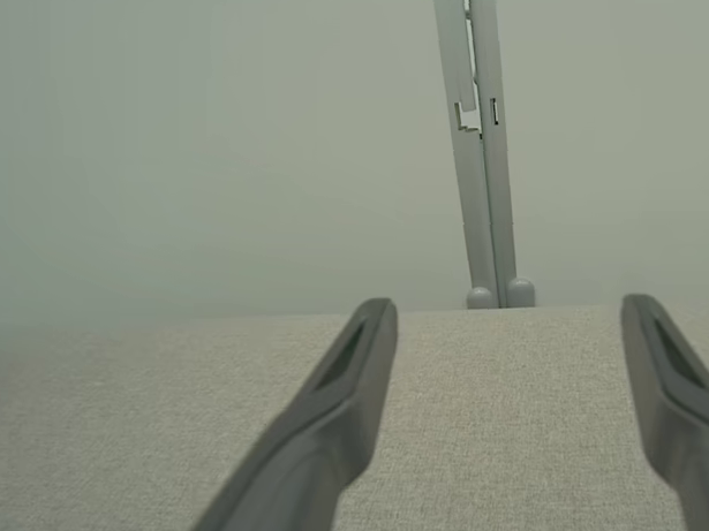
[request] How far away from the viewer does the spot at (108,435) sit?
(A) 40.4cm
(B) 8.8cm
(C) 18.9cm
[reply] (A)
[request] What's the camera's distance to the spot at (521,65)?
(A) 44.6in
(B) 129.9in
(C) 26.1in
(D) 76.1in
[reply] (C)
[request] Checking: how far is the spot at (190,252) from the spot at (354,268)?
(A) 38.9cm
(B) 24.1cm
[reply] (B)
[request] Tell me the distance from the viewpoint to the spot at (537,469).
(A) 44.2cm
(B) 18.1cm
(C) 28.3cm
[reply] (C)
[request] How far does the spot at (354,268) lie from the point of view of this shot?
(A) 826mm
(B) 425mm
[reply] (A)
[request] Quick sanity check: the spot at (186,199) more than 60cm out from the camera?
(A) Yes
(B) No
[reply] (A)
